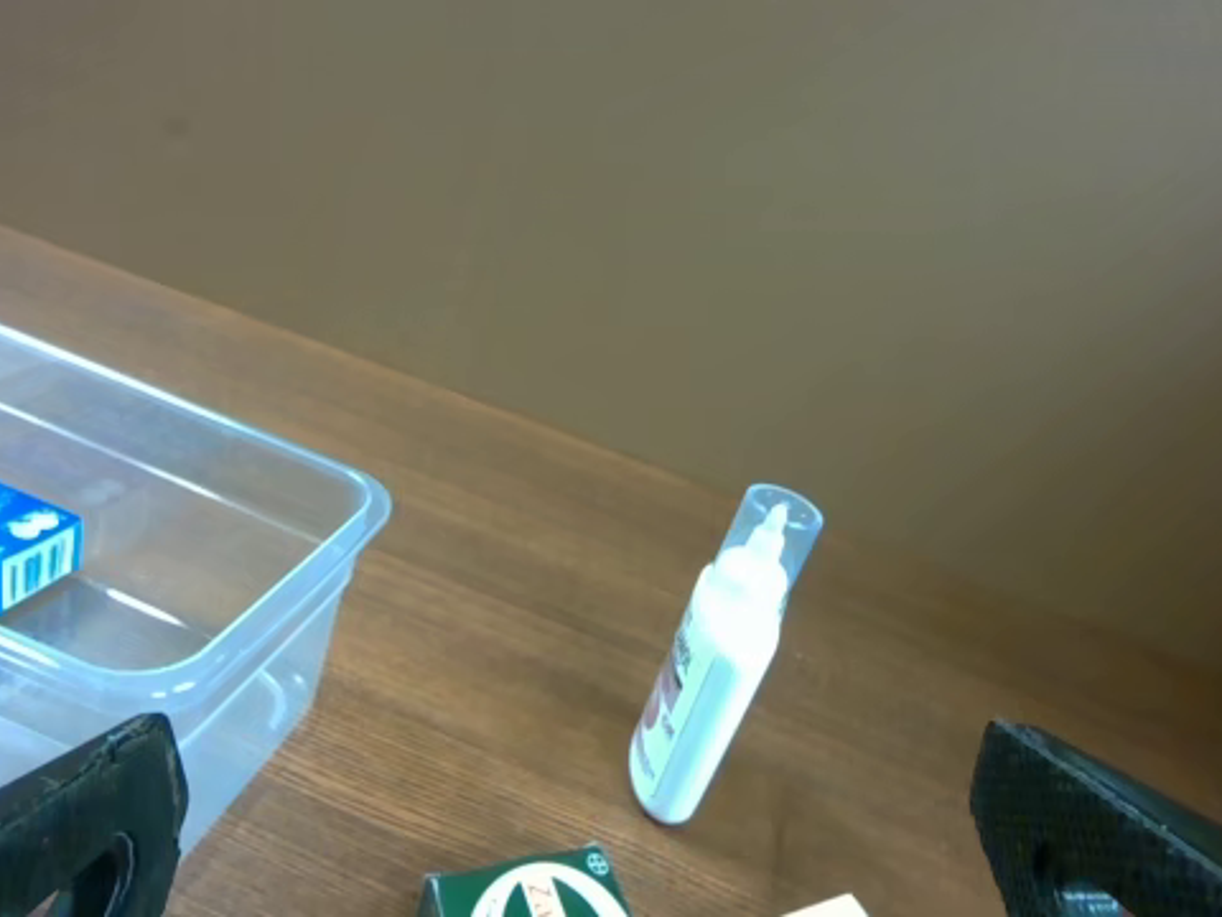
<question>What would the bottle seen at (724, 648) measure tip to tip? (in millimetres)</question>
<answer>Around 141 millimetres.</answer>
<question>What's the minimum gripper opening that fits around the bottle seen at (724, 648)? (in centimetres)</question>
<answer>Around 3.6 centimetres.</answer>
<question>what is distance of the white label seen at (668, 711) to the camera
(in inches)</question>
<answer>Around 12.7 inches.</answer>
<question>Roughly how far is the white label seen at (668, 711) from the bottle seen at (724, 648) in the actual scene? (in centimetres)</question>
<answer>Around 4.5 centimetres.</answer>
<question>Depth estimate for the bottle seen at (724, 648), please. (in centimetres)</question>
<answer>Around 29.5 centimetres.</answer>
